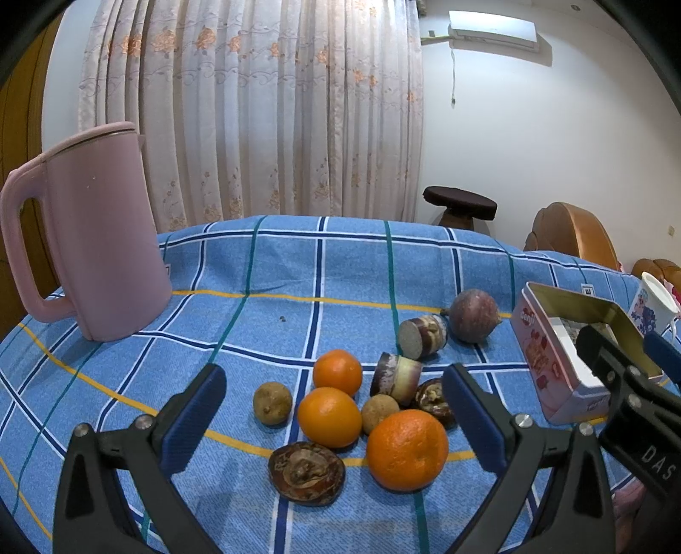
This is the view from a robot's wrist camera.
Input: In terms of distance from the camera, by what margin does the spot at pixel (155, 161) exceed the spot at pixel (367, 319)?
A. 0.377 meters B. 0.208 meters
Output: A. 0.377 meters
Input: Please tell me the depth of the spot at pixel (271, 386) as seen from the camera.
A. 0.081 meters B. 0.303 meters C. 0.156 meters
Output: C. 0.156 meters
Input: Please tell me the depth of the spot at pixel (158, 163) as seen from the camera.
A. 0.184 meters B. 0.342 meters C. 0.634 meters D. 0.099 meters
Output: C. 0.634 meters
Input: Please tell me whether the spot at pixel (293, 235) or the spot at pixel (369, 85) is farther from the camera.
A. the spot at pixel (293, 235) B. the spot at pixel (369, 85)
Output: B. the spot at pixel (369, 85)
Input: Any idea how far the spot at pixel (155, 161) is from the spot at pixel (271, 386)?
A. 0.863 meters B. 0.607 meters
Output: A. 0.863 meters
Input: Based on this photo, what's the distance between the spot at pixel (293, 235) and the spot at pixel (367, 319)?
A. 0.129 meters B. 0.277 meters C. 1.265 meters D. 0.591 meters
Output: A. 0.129 meters
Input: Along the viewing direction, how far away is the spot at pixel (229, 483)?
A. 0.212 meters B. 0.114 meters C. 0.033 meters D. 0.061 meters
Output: B. 0.114 meters
